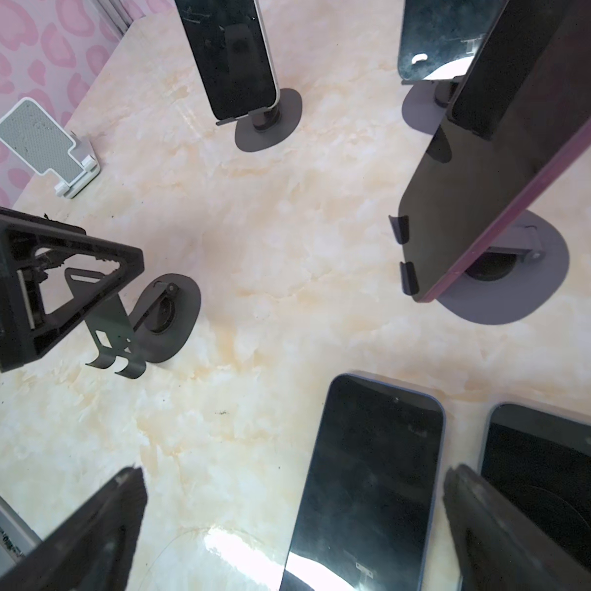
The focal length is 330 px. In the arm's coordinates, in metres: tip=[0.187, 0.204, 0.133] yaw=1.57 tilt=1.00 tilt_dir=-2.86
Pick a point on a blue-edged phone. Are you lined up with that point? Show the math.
Blue-edged phone: at (368, 476)
Where the gripper would land if lowered vertically: (369, 480)
Offset right in the picture ≈ 0.000 m
Offset up in the picture ≈ 0.002 m
Picture right, in the arm's axes = (cos(yaw), sin(yaw)) = (cos(1.57), sin(1.57)) = (0.001, 1.000)
Picture up, in the arm's axes = (-sin(yaw), cos(yaw)) = (-1.000, 0.001)
Move = offset right × picture right + offset up × picture up = 0.000 × (0.001, 1.000) + 0.002 × (-1.000, 0.001) = (-0.002, 0.000) m
Target = tip + move = (0.187, 0.204) + (-0.002, 0.000) = (0.185, 0.204) m
Length of the move = √((-0.002)² + 0.000²) = 0.002 m
Lined up (within 0.02 m)? 0.002 < 0.02, so yes
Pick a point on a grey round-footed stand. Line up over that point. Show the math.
Grey round-footed stand: at (538, 292)
Where the gripper would land if lowered vertically: (369, 480)
Offset right in the picture ≈ 0.114 m
Offset up in the picture ≈ 0.094 m
Picture right, in the arm's axes = (cos(yaw), sin(yaw)) = (cos(1.57), sin(1.57)) = (0.001, 1.000)
Picture up, in the arm's axes = (-sin(yaw), cos(yaw)) = (-1.000, 0.001)
Move = offset right × picture right + offset up × picture up = 0.114 × (0.001, 1.000) + 0.094 × (-1.000, 0.001) = (-0.094, 0.114) m
Target = tip + move = (0.187, 0.204) + (-0.094, 0.114) = (0.093, 0.318) m
Length of the move = √((-0.094)² + 0.114²) = 0.148 m
Lined up to begin with (within 0.02 m)? 0.148 ≥ 0.02, so no
